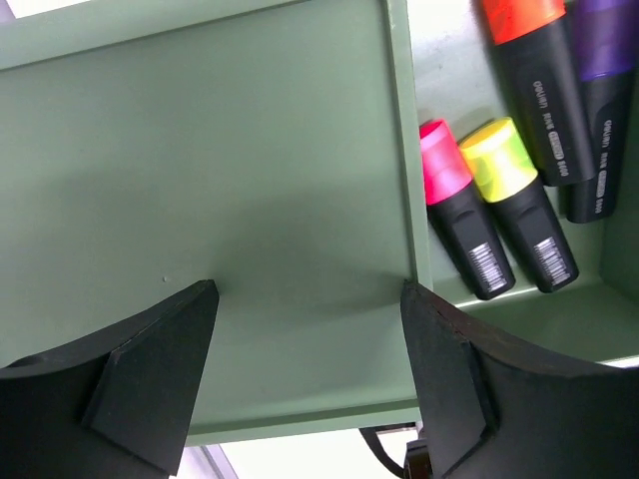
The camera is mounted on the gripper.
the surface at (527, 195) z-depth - 7.5 in
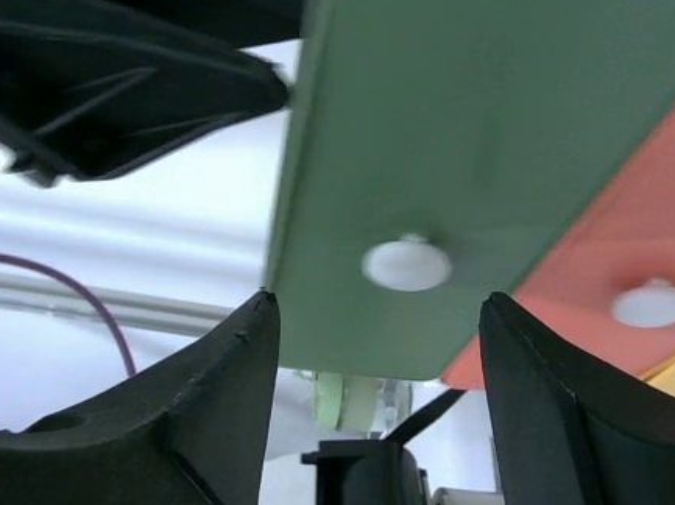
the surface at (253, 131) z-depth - 24.7 in
